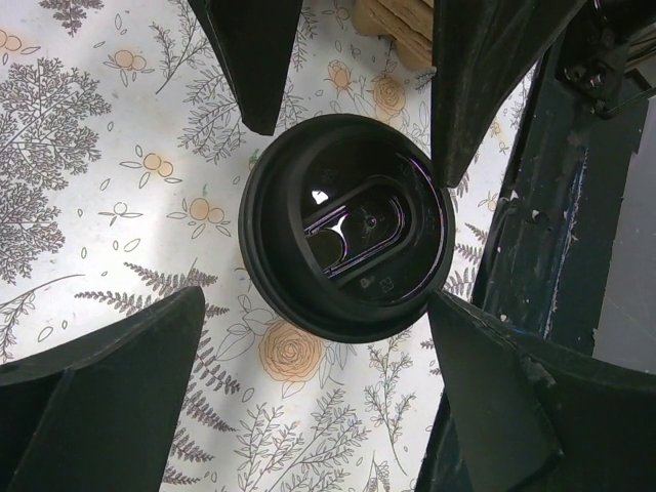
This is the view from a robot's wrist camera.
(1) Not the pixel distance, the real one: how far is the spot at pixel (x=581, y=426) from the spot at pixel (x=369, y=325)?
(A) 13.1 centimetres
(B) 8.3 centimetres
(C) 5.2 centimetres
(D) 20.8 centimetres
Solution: B
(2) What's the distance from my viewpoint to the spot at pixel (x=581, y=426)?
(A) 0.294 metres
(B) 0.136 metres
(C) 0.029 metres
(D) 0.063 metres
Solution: D
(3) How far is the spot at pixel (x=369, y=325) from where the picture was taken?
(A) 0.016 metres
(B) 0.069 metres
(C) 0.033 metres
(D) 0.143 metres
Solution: D
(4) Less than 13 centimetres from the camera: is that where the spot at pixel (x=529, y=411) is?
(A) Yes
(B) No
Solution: A
